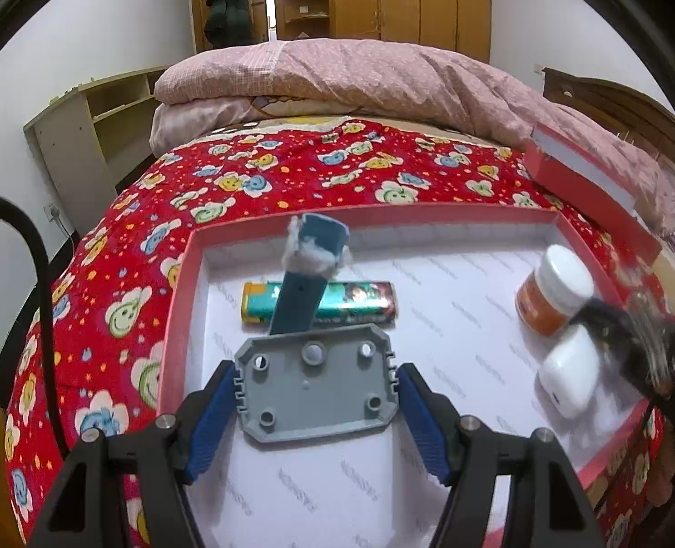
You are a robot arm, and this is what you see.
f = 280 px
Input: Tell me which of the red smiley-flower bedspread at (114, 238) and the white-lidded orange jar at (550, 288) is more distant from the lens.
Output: The red smiley-flower bedspread
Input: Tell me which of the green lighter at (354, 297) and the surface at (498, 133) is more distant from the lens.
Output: The surface at (498, 133)
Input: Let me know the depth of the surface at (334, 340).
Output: 11.7 cm
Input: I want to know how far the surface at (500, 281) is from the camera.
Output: 16.5 cm
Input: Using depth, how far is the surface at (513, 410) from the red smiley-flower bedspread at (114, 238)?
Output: 32.1 cm
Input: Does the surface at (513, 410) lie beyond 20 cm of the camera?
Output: No
